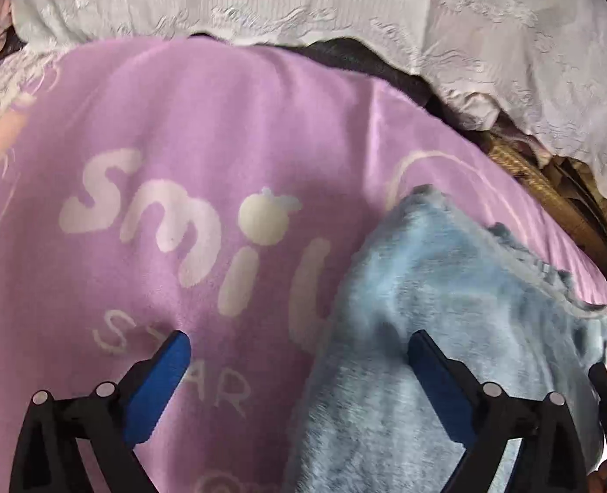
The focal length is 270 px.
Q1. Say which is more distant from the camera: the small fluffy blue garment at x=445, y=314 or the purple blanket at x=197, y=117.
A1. The purple blanket

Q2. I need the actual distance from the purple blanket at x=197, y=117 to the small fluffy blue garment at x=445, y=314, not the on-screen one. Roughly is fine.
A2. 20 cm

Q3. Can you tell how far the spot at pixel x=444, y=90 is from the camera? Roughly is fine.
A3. 31 cm

